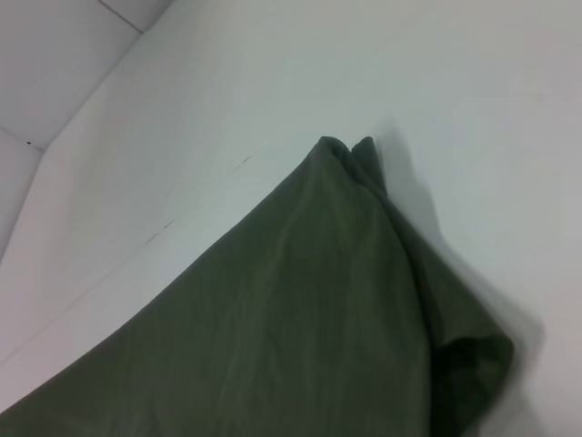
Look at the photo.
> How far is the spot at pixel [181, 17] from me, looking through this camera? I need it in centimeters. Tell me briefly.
The spot at pixel [181, 17] has a depth from the camera of 89.4 centimeters.
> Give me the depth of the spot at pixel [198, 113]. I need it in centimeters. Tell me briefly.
From the viewpoint of this photo, the spot at pixel [198, 113] is 62.4 centimeters away.
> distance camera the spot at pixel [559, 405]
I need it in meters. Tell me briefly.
The distance from the camera to the spot at pixel [559, 405] is 0.203 meters.
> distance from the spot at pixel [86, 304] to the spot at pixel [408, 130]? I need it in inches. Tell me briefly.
Between the spot at pixel [86, 304] and the spot at pixel [408, 130], the distance is 16.7 inches.
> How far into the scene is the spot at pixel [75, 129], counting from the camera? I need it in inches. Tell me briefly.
The spot at pixel [75, 129] has a depth from the camera of 43.2 inches.
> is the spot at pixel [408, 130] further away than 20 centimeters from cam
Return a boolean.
true
